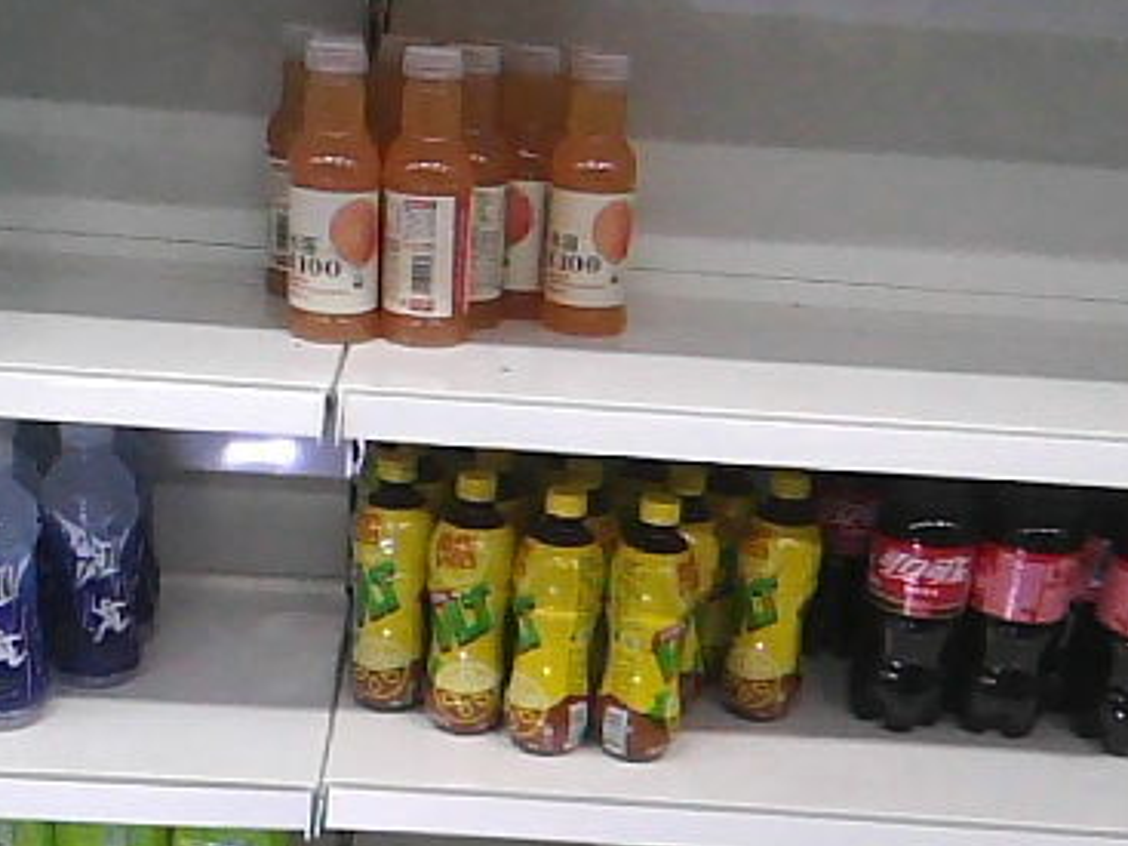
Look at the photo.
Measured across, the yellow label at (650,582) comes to 5.4 centimeters.
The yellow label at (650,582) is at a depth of 109.2 centimeters.
